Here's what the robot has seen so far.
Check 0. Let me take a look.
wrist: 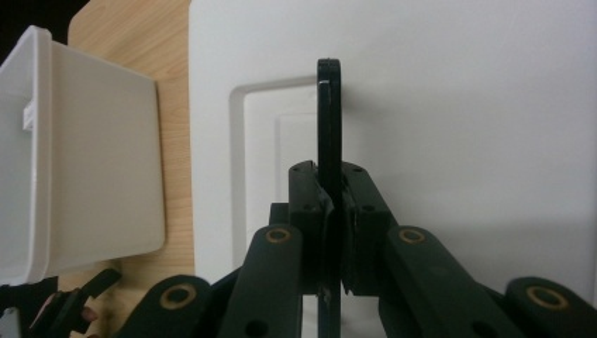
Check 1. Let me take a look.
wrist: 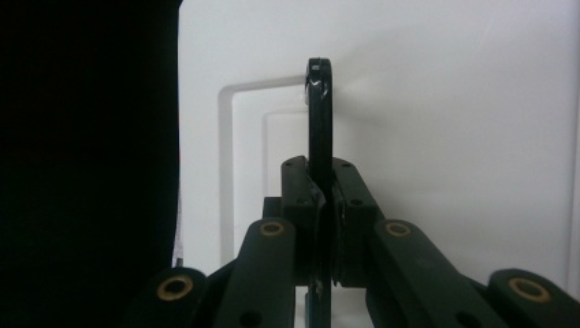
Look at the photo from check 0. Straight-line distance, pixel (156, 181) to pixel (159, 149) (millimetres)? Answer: 40 mm
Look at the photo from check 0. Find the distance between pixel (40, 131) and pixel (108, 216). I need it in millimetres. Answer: 95 mm
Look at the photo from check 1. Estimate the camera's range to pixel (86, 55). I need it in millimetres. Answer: 876 mm
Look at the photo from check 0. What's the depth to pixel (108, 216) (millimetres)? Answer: 300 mm
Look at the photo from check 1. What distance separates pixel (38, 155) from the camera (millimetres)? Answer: 872 mm
